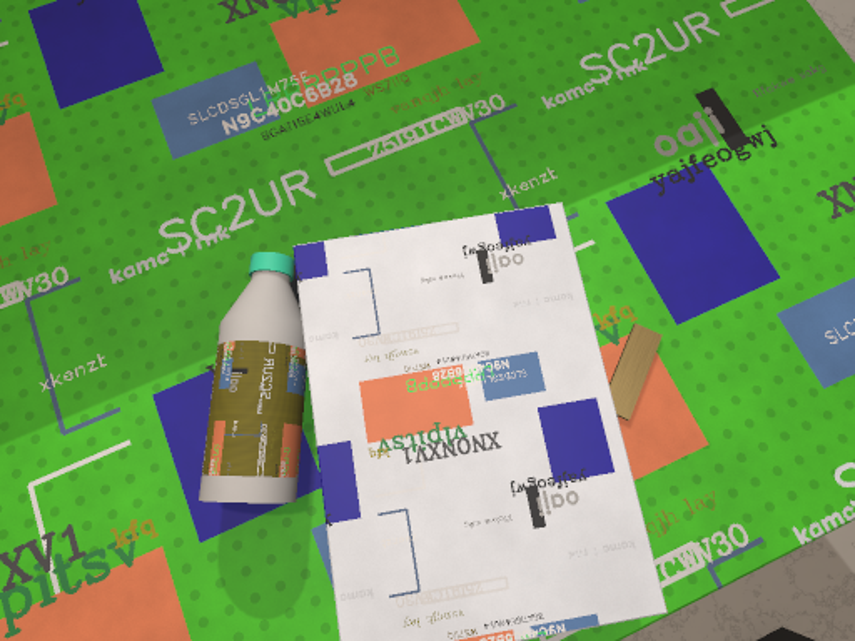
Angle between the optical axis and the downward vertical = 16°
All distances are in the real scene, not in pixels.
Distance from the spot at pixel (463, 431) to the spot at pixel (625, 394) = 147 millimeters
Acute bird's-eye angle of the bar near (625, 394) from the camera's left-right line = 64°
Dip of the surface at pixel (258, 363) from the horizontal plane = 11°
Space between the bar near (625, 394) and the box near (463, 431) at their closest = 17 millimeters
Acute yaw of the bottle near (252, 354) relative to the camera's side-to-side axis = 89°
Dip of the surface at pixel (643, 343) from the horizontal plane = 0°
